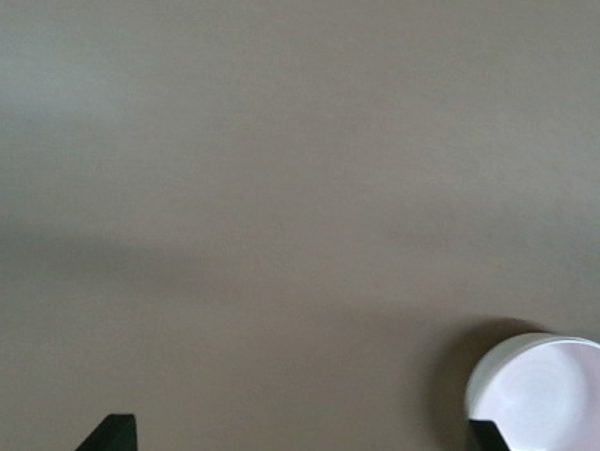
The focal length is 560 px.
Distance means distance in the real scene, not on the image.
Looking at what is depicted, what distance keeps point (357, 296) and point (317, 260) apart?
0.038m

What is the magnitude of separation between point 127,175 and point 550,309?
306 millimetres

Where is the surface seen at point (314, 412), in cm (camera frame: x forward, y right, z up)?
(39.1, 1.0, -13.3)

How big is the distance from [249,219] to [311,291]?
6.5cm

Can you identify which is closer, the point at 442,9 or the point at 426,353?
the point at 442,9

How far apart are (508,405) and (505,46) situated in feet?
0.803

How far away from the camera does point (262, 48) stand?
0.366 m

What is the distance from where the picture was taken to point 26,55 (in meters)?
0.365

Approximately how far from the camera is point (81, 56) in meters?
0.366

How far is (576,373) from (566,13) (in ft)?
0.811

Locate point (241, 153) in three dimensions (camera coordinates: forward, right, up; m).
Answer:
(0.373, -0.038, 0.047)

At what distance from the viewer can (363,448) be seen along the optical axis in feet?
1.294

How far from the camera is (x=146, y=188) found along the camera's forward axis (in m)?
0.375

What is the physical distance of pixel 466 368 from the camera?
389 mm

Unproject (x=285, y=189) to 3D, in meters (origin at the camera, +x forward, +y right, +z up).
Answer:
(0.376, -0.009, 0.024)

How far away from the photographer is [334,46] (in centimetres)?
36.6

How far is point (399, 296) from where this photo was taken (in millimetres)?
384

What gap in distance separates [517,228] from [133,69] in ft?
0.911

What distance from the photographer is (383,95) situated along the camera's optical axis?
37.0 cm
